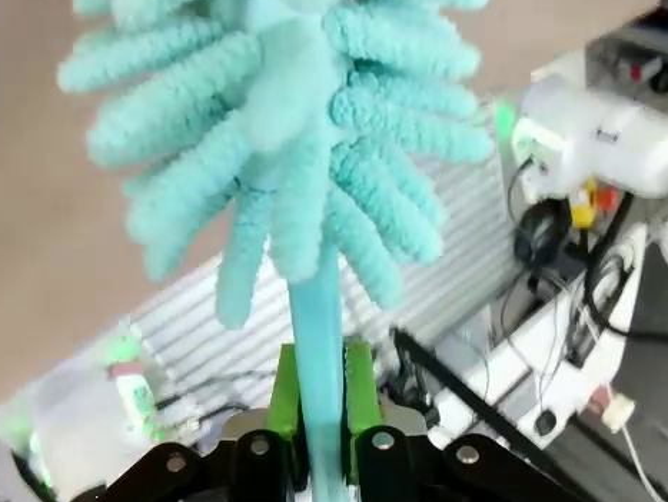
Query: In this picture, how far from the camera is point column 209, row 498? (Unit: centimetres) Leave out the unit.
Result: 9.8
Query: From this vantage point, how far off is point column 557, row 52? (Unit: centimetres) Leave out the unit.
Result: 55.7
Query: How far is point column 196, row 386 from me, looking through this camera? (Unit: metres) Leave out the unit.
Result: 0.675
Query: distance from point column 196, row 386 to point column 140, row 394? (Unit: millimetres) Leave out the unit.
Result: 92
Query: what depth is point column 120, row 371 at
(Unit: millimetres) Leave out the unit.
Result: 590
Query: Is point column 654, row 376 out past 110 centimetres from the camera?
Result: Yep.
